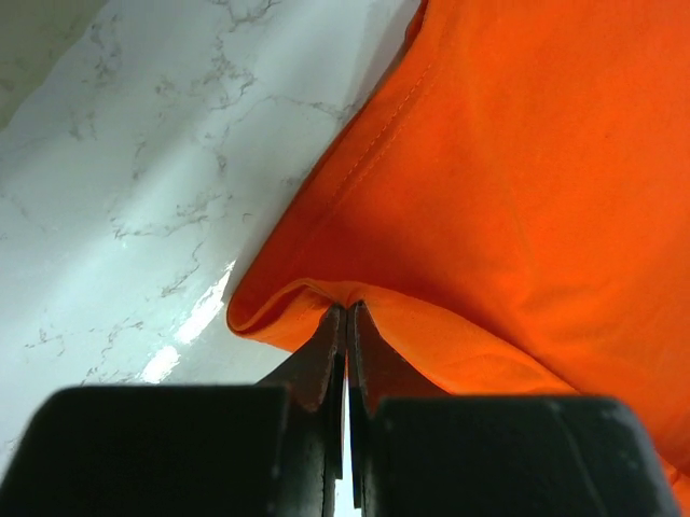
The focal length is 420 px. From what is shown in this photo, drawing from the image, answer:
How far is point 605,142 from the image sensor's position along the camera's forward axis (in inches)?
9.67

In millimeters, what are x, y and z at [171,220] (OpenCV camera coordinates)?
(-74, -16, 173)

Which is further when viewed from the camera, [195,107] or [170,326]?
[170,326]

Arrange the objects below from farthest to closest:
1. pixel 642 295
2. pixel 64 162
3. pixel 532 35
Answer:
1. pixel 642 295
2. pixel 532 35
3. pixel 64 162

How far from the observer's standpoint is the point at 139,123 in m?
0.16

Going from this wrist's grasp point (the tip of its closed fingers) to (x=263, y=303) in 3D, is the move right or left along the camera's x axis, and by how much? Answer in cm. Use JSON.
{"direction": "left", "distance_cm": 3.8}

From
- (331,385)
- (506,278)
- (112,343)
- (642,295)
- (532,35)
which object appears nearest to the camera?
(331,385)

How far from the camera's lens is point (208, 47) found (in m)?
0.16

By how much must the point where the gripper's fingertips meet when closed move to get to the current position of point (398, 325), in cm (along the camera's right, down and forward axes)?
(2.6, 1.5, 6.5)

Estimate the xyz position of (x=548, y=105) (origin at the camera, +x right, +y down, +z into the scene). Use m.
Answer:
(0.104, -0.082, 0.221)

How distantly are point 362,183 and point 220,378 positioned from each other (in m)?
0.12

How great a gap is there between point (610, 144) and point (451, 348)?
154 millimetres

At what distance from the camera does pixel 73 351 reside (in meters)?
0.18

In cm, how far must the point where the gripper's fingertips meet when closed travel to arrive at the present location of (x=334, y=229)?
6.1

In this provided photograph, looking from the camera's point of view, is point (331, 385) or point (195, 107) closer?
point (331, 385)

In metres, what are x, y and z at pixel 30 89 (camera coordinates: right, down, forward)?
(-0.108, -0.058, 0.142)

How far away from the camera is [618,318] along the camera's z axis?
0.31 m

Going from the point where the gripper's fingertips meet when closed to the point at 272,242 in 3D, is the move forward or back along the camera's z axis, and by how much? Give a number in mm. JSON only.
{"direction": "forward", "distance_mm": 42}

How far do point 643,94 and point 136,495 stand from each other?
1.002ft

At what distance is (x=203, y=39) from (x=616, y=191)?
25.0cm

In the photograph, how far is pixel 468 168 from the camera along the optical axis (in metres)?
0.21

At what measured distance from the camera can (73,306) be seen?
0.17m

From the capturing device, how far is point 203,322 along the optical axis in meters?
0.19

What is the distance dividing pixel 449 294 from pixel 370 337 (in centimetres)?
14.0

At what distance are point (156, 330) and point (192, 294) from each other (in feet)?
0.07

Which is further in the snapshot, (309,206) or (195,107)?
(309,206)

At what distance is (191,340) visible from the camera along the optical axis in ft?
0.64
